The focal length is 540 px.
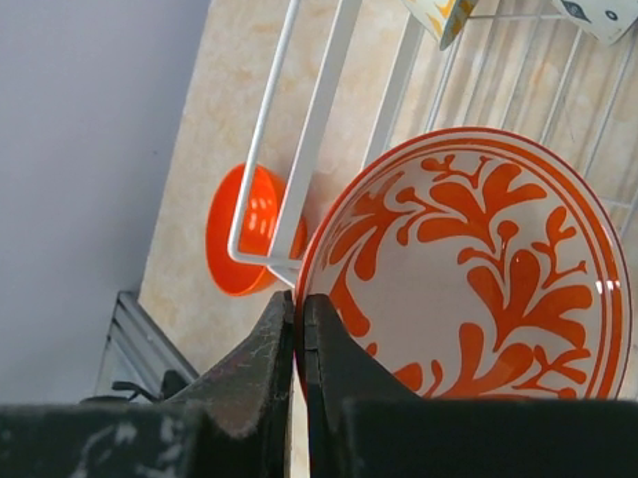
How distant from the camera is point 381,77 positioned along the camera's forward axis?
425 millimetres

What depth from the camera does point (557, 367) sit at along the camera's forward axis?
0.562ft

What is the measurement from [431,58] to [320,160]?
13.2cm

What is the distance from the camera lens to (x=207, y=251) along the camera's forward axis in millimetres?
494

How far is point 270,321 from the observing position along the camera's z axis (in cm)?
12.3

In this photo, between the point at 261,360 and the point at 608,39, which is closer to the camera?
the point at 261,360

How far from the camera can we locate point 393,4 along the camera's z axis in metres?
0.423

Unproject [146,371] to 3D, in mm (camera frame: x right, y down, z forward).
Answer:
(-221, 169, 691)

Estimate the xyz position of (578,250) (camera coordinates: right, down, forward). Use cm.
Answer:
(8.4, 0.4, 17.4)

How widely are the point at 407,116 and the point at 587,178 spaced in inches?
5.72

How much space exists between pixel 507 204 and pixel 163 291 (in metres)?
0.578

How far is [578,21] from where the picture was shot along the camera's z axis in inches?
8.33

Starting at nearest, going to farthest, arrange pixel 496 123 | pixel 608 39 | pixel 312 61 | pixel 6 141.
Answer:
1. pixel 608 39
2. pixel 496 123
3. pixel 312 61
4. pixel 6 141

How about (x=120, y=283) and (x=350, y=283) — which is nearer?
(x=350, y=283)

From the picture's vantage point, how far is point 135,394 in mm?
638

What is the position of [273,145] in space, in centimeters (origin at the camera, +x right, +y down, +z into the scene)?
(-4.5, -9.2, 53.0)

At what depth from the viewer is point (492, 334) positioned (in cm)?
18.2

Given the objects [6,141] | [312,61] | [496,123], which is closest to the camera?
[496,123]

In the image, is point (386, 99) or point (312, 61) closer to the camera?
point (386, 99)

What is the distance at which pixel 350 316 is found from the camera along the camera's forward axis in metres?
0.167

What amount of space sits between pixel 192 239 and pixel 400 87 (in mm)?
373

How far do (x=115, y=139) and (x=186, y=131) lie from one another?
113 millimetres

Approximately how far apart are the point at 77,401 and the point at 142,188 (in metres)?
0.340
